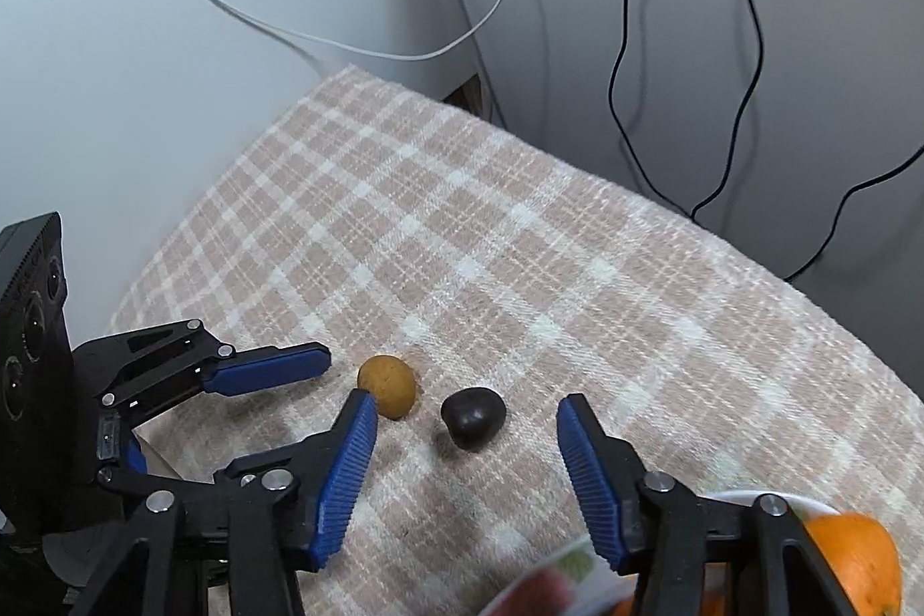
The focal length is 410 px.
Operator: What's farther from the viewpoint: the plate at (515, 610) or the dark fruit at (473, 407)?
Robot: The dark fruit lies farther out.
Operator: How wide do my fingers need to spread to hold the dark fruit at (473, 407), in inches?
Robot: 1.0 inches wide.
